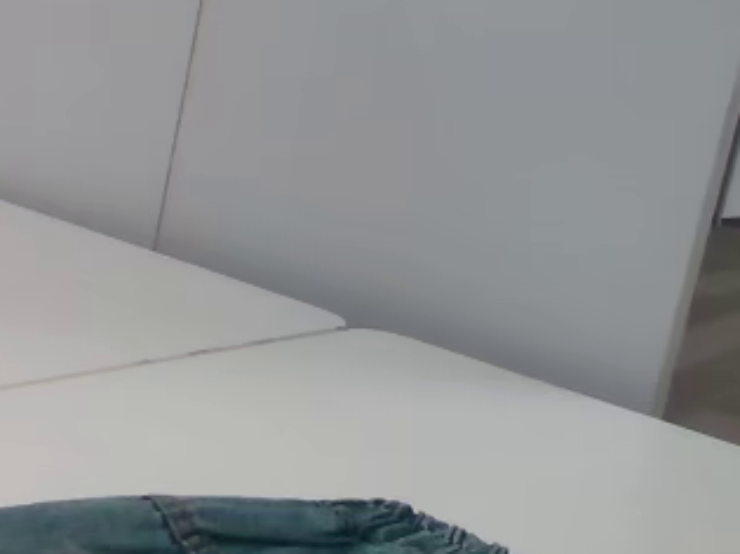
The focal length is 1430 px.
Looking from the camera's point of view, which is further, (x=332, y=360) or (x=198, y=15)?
(x=198, y=15)

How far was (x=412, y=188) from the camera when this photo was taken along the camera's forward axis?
91.7 centimetres

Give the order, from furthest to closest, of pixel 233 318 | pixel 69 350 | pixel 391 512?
1. pixel 233 318
2. pixel 69 350
3. pixel 391 512

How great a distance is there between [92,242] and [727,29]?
43.2cm

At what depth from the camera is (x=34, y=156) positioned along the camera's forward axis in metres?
1.037

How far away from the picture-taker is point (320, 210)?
3.099 feet

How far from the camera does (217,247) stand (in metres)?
0.979

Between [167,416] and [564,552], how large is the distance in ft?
0.605

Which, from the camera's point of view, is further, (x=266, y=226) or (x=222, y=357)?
(x=266, y=226)

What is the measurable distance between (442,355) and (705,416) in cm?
258.5

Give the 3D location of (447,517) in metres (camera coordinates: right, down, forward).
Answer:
(0.031, 0.096, 0.572)

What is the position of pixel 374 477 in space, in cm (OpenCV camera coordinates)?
(0.2, 8.4, 60.3)

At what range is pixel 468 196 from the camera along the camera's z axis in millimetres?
901

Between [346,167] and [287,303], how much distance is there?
106 millimetres

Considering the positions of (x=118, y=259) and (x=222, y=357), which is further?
(x=118, y=259)

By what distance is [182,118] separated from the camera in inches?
38.87

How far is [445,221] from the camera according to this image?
0.909 m

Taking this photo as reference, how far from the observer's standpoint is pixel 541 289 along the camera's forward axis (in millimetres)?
885

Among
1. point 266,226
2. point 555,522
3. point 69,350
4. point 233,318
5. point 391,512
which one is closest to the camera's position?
point 391,512

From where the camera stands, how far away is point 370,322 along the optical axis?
933 mm

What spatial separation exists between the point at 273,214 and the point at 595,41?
24.6 cm

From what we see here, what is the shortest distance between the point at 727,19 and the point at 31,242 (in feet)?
1.489

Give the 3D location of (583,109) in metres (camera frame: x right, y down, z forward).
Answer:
(0.131, -0.103, 0.867)
